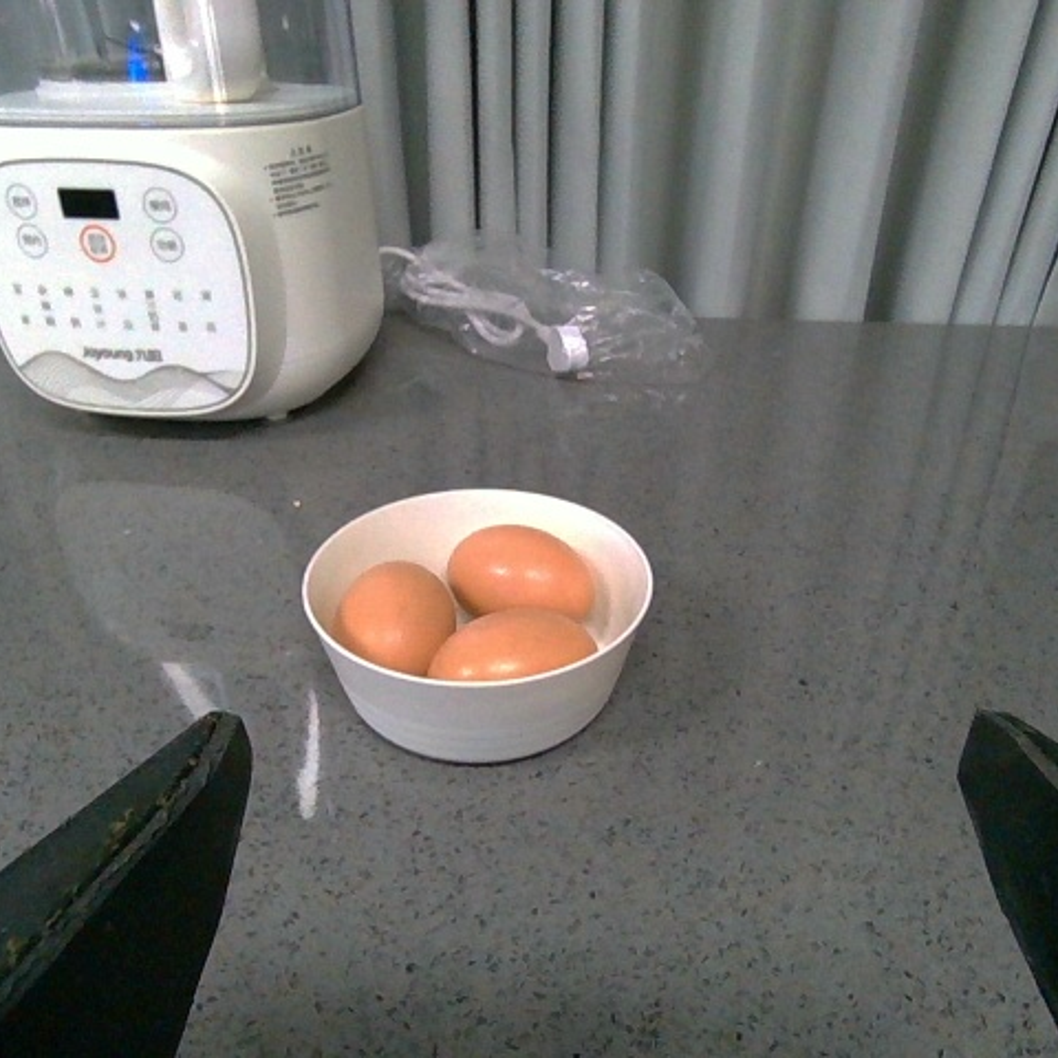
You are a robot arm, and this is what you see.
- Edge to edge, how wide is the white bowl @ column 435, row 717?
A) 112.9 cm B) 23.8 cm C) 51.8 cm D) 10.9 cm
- D) 10.9 cm
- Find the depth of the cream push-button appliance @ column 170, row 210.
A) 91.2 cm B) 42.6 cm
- B) 42.6 cm
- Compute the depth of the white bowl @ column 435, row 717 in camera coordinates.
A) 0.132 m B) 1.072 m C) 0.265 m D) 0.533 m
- C) 0.265 m
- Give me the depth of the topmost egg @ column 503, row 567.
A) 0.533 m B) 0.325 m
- B) 0.325 m
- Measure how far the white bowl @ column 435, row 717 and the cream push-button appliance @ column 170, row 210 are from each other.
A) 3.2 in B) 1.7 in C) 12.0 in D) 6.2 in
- C) 12.0 in
